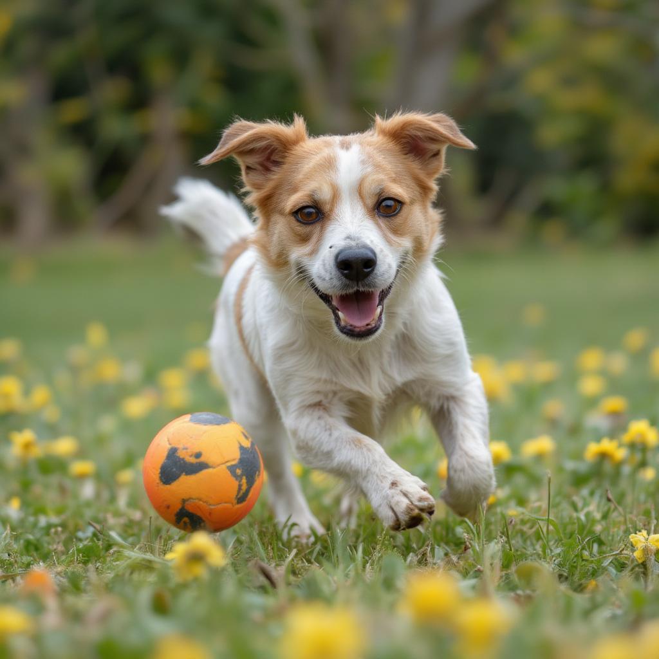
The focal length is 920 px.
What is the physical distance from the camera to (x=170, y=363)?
805 cm

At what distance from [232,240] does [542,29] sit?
2101 centimetres

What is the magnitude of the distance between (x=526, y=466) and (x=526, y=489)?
0.13 meters

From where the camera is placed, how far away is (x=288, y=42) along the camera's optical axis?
2456 centimetres

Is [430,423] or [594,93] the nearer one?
[430,423]

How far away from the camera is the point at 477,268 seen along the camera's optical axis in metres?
18.4

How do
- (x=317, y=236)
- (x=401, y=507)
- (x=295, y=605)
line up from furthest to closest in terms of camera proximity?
(x=317, y=236) > (x=401, y=507) > (x=295, y=605)

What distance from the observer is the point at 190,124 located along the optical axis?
26547 mm

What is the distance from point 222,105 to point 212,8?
2.74 meters

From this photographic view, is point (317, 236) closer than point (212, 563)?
No

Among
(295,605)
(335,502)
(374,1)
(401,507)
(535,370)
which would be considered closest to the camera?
(295,605)

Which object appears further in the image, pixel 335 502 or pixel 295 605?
pixel 335 502

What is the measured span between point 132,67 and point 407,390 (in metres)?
25.5

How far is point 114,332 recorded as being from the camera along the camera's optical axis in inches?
446

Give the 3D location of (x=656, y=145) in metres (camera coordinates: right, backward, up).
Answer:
(8.93, -25.05, 5.02)

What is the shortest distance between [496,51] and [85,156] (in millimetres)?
12555

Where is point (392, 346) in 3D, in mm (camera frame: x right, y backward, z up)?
(255, -3723, -69)

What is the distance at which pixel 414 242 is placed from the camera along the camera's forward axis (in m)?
3.78

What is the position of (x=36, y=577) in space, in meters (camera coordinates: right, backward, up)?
(-0.74, -2.32, -0.63)

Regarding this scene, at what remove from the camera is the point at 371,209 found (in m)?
3.70

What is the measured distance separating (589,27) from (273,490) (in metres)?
19.9

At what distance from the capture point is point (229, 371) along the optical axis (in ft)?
14.8

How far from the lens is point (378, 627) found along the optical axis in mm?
1788
